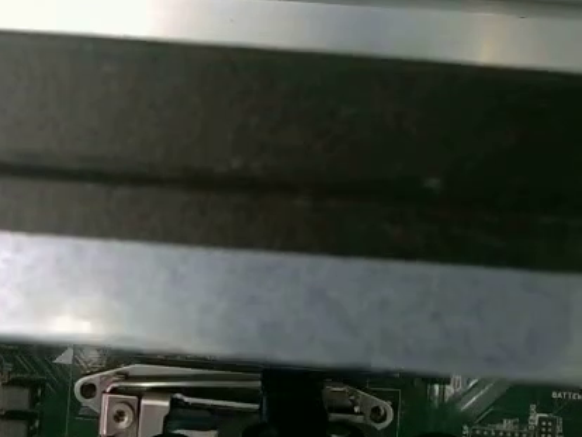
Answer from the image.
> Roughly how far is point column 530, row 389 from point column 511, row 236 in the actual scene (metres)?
roughly 0.176 metres
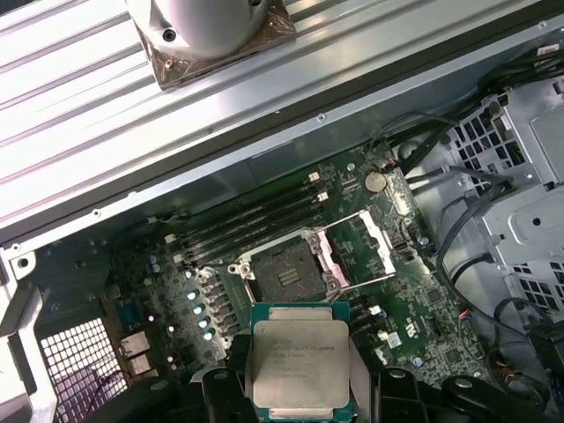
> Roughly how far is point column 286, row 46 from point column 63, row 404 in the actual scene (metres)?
roughly 0.373 metres
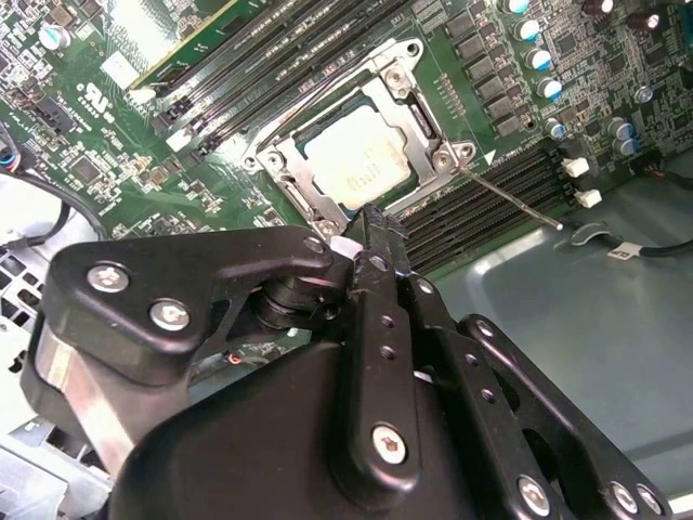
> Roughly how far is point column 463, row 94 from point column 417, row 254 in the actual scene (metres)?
roughly 0.088 metres
